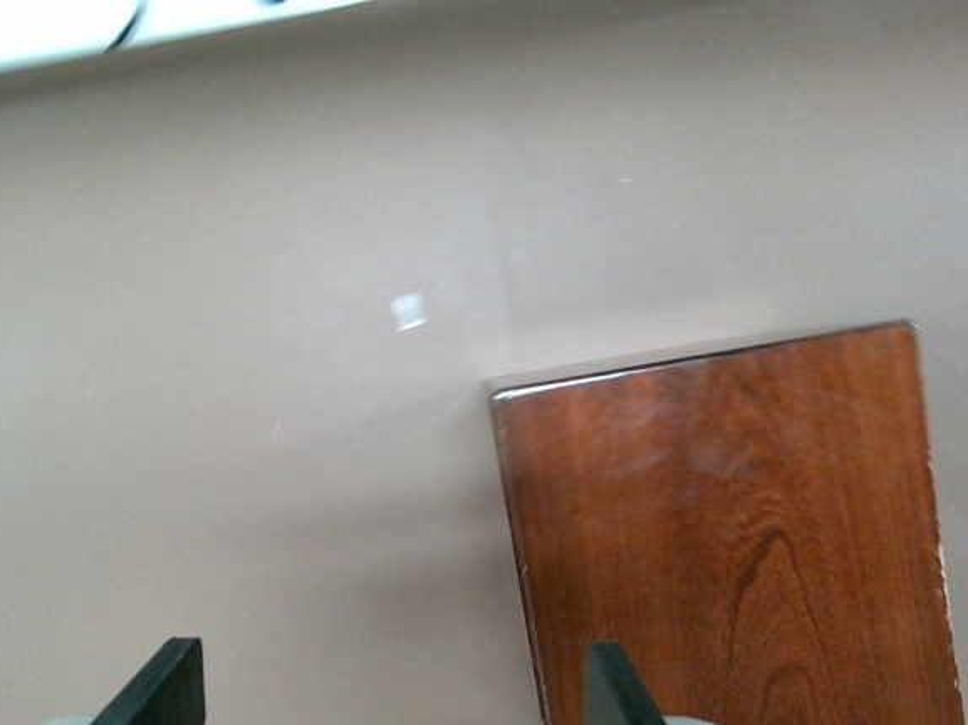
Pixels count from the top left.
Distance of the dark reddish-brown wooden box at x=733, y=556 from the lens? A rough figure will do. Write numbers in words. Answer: forty centimetres
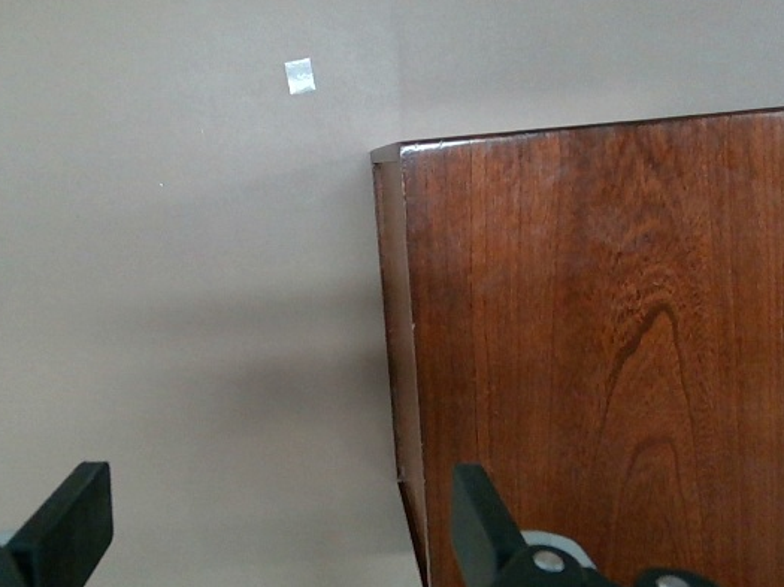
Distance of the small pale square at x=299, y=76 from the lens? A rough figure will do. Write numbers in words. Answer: fifty-three centimetres
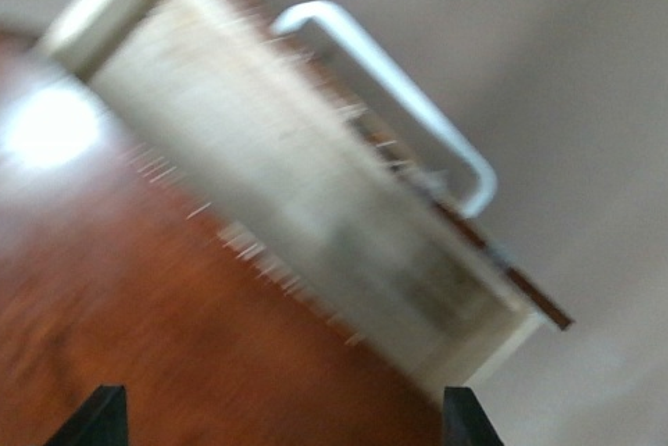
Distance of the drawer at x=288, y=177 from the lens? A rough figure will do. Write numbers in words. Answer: thirty-four centimetres
